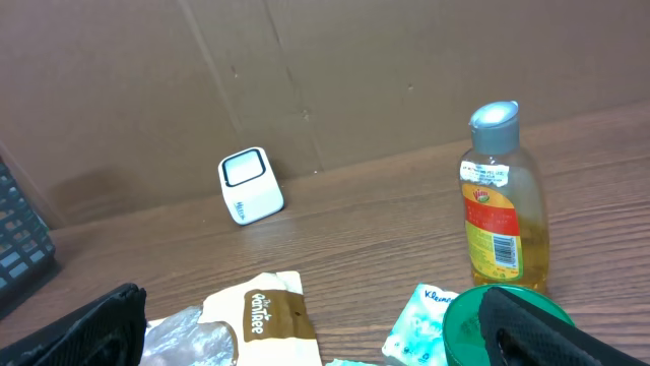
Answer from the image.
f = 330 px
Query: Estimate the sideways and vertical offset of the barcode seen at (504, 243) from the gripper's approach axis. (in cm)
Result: right 13.9 cm / down 7.7 cm
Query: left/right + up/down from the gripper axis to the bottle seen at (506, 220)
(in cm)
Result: right 13.5 cm / down 5.5 cm
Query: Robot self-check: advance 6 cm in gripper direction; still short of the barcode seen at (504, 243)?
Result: yep
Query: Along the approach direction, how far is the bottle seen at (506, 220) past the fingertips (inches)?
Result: 5.4 in
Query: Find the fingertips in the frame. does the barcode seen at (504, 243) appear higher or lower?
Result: higher
